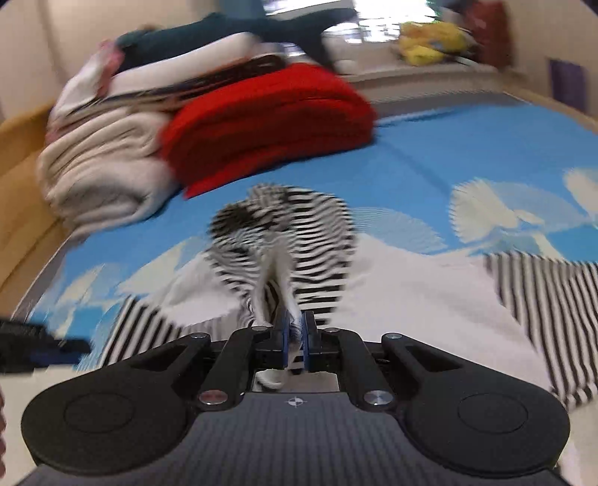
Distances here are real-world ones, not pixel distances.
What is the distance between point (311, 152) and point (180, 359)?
0.704 meters

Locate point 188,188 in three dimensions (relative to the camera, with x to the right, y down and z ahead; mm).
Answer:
(-315, -182, 761)

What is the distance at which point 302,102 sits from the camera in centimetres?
60.0

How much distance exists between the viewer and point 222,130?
0.640 metres

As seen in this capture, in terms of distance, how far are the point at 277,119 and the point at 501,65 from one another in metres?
1.174

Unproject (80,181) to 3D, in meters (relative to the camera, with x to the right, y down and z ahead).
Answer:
(-0.701, -0.224, 0.686)

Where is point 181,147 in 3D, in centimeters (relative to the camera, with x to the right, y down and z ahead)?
(-30.4, -27.3, 66.1)

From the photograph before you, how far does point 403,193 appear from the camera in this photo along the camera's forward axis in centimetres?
47.9

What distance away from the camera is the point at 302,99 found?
0.598 m

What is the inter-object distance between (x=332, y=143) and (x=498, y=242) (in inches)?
19.58

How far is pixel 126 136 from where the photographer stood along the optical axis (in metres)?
0.685

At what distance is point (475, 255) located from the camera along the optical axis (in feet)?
1.048

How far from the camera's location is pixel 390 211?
1.473 feet

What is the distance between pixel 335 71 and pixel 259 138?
35.1 centimetres

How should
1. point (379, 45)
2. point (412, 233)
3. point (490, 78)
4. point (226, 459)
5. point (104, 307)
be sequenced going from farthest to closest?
point (379, 45) → point (490, 78) → point (104, 307) → point (412, 233) → point (226, 459)

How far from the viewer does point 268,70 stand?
0.658m

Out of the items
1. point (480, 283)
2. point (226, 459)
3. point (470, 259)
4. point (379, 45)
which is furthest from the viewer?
point (379, 45)

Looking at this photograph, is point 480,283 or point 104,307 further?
point 104,307

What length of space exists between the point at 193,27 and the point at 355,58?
27.58 inches

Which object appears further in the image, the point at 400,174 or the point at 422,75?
the point at 422,75

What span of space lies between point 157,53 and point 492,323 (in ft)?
3.508

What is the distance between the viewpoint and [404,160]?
0.576 metres
